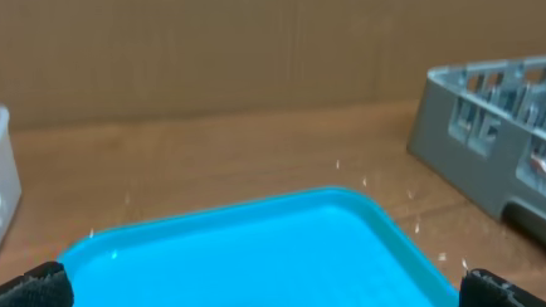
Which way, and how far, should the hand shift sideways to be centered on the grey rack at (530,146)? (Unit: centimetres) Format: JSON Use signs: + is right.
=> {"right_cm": 24.7}
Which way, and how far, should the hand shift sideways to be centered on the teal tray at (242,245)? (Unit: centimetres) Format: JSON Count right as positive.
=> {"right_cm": -2.3}
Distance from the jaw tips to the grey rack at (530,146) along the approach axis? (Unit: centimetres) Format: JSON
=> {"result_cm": 26.9}
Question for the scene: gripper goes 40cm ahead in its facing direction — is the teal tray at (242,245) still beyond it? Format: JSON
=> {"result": false}
